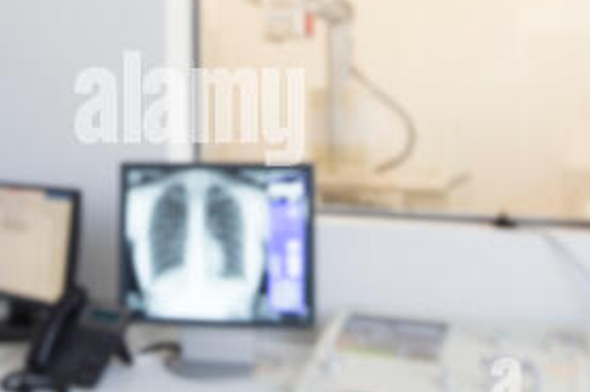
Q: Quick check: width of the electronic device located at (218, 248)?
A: About 0.41 meters
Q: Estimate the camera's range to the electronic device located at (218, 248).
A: About 1.80 meters
